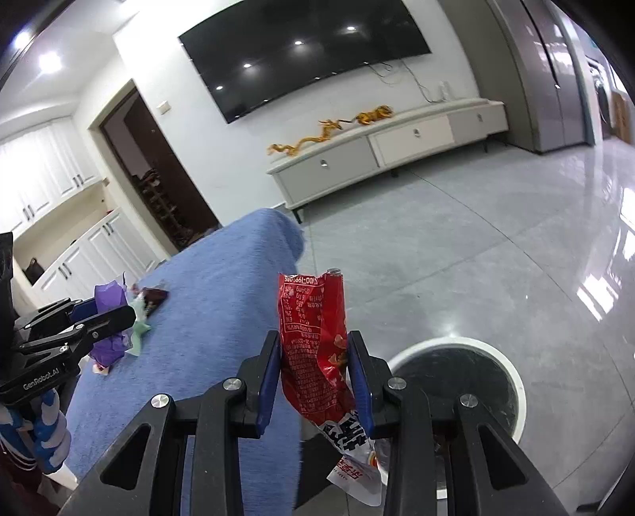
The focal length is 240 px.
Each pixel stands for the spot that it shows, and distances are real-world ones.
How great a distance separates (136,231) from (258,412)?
2.931 m

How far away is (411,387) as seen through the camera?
2.86 inches

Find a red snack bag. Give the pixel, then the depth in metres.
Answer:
(313, 337), 0.101 metres

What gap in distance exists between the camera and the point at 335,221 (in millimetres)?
1407

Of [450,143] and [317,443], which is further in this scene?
[450,143]

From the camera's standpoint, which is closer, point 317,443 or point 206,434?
point 206,434

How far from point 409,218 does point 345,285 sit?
0.497m

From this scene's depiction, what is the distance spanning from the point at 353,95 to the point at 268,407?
182.6cm

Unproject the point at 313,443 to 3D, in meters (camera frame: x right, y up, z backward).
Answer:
(0.000, -0.318, -0.386)

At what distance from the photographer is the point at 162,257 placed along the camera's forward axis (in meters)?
2.421

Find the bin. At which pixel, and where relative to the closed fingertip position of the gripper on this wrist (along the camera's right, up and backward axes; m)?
[512, 373], offset (0.280, -0.101, -0.109)

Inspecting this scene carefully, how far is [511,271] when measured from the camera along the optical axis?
0.626 m

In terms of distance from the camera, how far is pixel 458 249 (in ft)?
2.687

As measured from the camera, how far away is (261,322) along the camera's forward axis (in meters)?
0.295

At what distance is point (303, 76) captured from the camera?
1189mm

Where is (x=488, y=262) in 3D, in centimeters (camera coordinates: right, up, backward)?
(62.1, 5.0, -70.1)

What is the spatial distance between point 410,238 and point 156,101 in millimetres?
1979

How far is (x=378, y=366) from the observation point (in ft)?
0.287

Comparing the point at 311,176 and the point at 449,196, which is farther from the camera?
the point at 311,176
